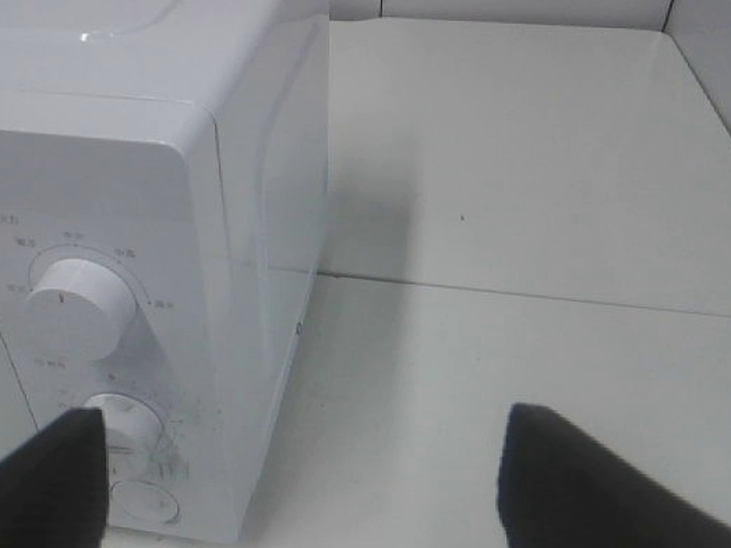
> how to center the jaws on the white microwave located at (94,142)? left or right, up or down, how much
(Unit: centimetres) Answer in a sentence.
Pointing the fingers straight at the white microwave calls for a shift of 6.7 cm left and 3.0 cm up.
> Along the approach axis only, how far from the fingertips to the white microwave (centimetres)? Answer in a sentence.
To be level with the white microwave, the gripper must still advance 13.2 cm.
